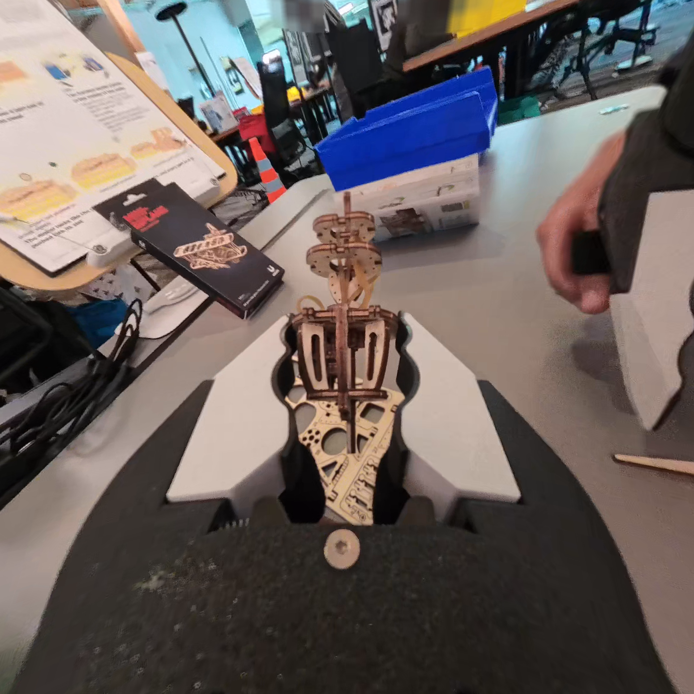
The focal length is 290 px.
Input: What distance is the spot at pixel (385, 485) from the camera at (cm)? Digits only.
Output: 17.4
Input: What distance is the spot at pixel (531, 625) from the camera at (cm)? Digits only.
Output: 4.2
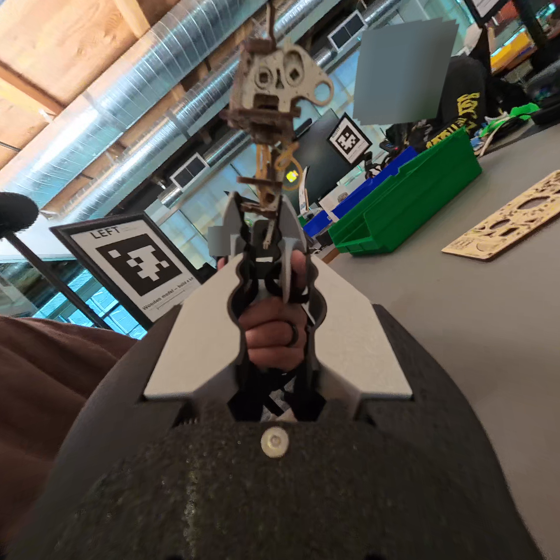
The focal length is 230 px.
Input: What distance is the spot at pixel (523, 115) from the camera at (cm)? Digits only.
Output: 55.4
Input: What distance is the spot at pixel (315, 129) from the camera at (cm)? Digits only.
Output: 377.4
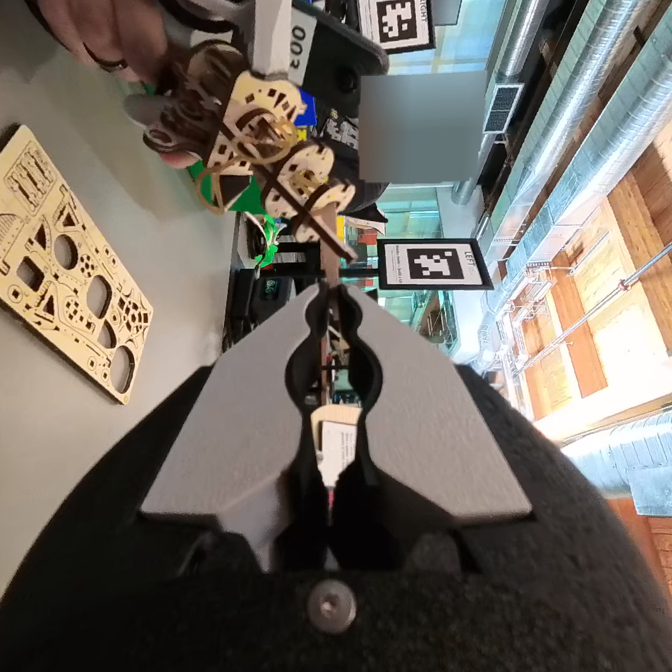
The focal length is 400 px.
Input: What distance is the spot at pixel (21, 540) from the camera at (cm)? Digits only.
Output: 20.9
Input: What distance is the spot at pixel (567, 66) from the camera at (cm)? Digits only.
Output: 334.0
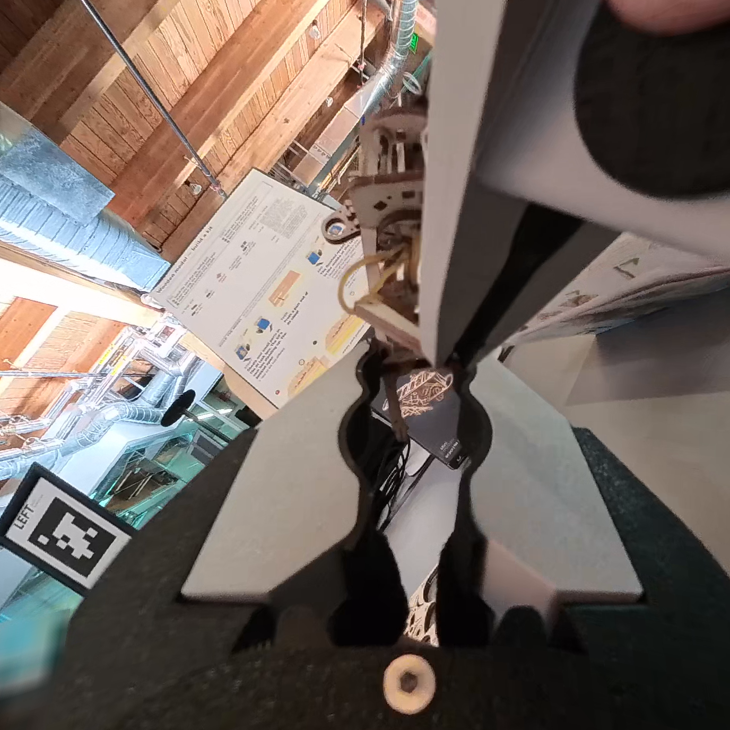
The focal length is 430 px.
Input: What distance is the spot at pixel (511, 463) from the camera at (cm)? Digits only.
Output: 8.2
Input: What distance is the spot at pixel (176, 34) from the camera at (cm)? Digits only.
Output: 370.7
